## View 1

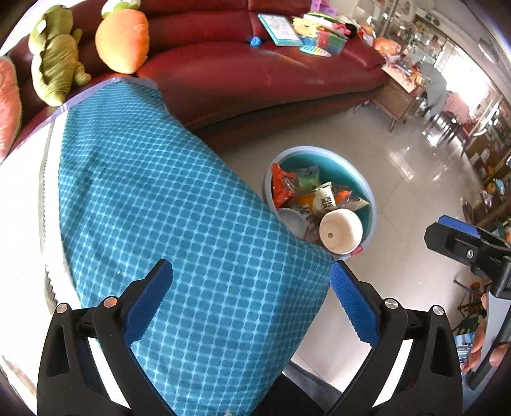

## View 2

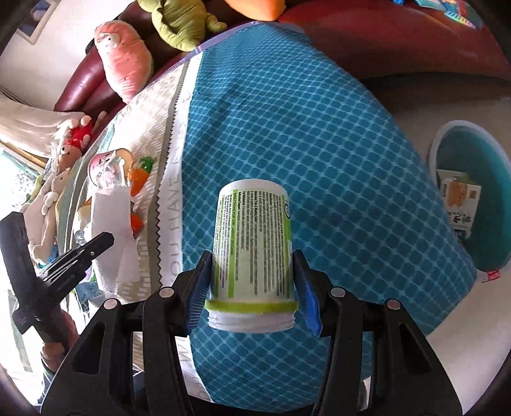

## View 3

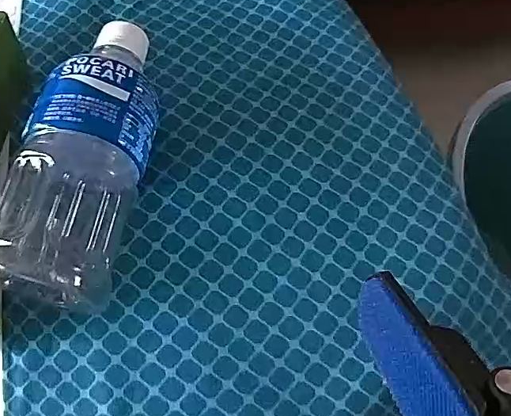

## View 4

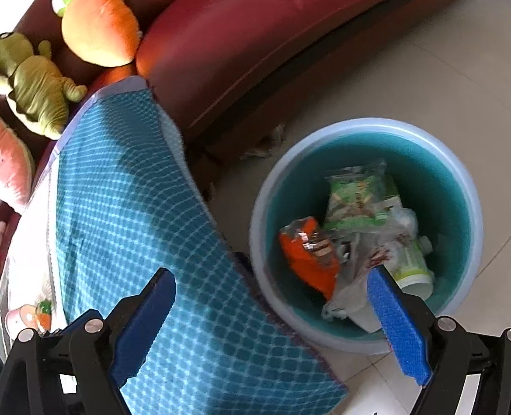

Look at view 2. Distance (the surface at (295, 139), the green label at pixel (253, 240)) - 12.7 centimetres
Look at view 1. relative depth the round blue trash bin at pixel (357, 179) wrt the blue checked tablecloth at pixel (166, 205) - 15.9 centimetres
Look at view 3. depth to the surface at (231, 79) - 28.6 centimetres
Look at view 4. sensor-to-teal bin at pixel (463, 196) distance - 19.7 centimetres
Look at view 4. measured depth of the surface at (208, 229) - 29.5 centimetres
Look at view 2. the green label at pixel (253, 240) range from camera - 9.7 centimetres
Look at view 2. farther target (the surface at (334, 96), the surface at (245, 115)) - the surface at (245, 115)
